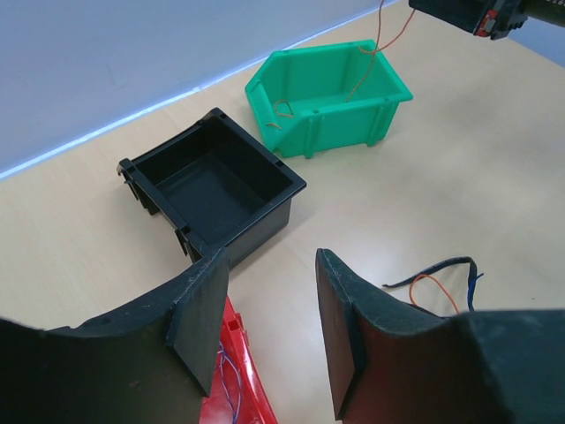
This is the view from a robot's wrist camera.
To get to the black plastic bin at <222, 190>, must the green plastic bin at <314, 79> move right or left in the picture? left
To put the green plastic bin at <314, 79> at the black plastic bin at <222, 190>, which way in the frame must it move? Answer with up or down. down
